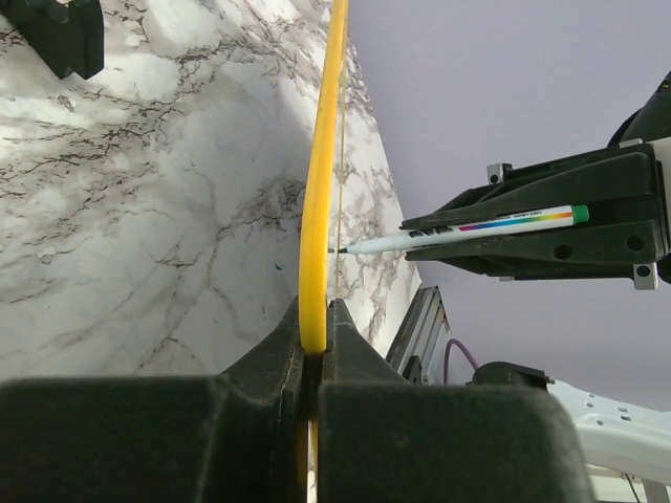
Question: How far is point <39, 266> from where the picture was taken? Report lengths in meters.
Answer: Approx. 0.152 m

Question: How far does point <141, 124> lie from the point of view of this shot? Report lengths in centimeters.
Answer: Approx. 20.9 cm

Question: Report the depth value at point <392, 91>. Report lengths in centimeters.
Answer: Approx. 63.1 cm

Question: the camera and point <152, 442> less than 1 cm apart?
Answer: No

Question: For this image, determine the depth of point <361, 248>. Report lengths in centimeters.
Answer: Approx. 24.0 cm

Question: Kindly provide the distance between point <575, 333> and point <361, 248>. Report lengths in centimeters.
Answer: Approx. 58.6 cm

